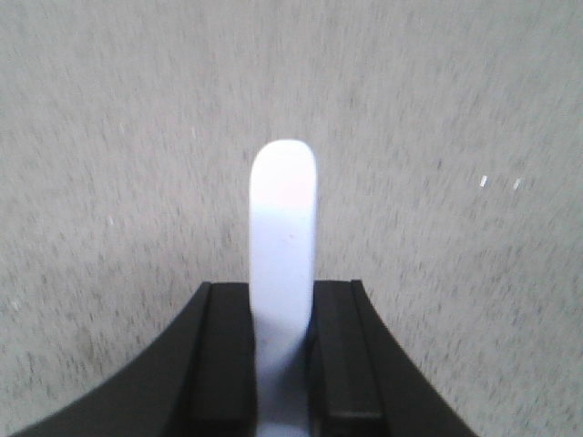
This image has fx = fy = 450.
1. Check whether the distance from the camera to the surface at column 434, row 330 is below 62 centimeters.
yep
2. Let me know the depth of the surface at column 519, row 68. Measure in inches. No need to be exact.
15
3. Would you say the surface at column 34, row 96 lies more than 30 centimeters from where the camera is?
yep
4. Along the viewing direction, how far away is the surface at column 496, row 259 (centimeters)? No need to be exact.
32
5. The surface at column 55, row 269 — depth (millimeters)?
307
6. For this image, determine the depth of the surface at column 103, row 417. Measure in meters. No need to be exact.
0.06
